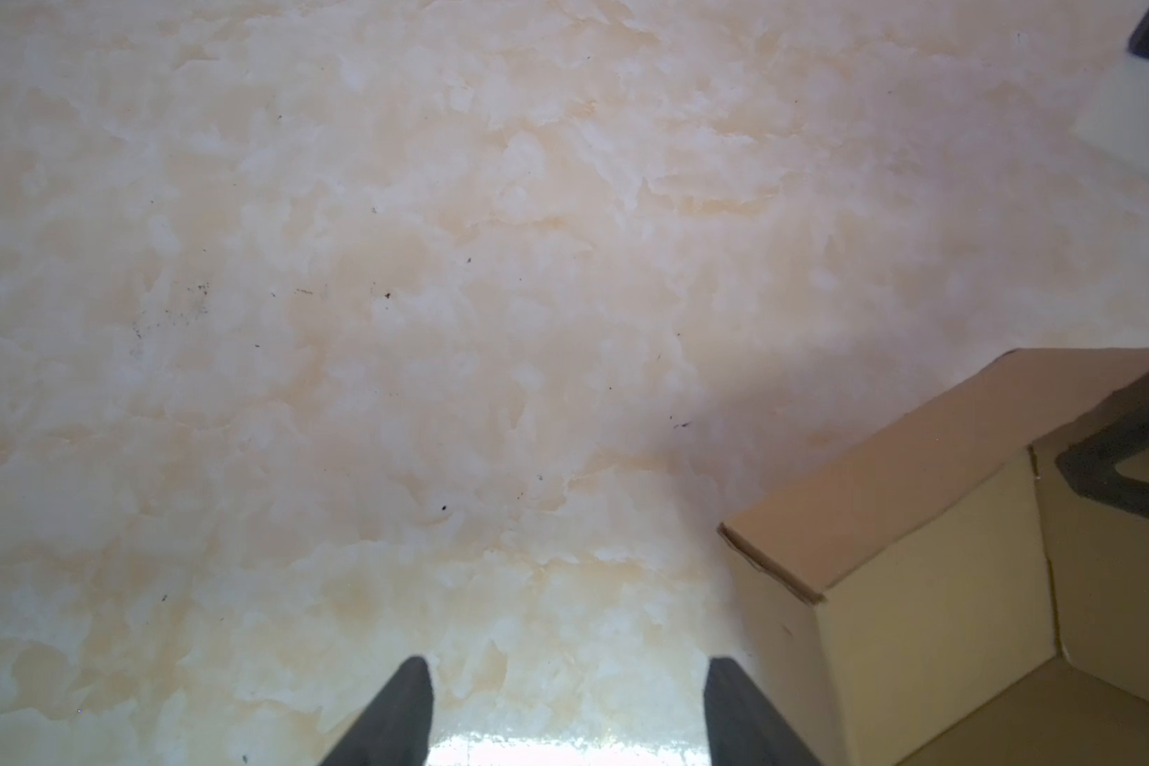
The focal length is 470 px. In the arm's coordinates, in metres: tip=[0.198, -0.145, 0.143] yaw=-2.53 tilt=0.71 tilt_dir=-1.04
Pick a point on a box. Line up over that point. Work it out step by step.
Box: pixel (988, 628)
Where the gripper would land: (548, 596)
Gap right in the image ≈ 0.206 m
Gap up in the image ≈ -0.013 m
Image right, in the arm's axes = (cos(yaw), sin(yaw)) = (cos(-2.53), sin(-2.53)) = (-0.819, -0.574)
Image up, in the arm's axes = (-sin(yaw), cos(yaw)) = (0.574, -0.819)
Move = gap right * image right + gap up * image up = 0.206 * (-0.819, -0.574) + (-0.013) * (0.574, -0.819) = (-0.176, -0.108) m
Goal = tip + move = (0.198, -0.145) + (-0.176, -0.108) = (0.022, -0.253) m
Length of the move = sqrt((-0.176)^2 + (-0.108)^2) = 0.206 m
Lined up to begin with (within 0.02 m)? 0.206 >= 0.02, so no
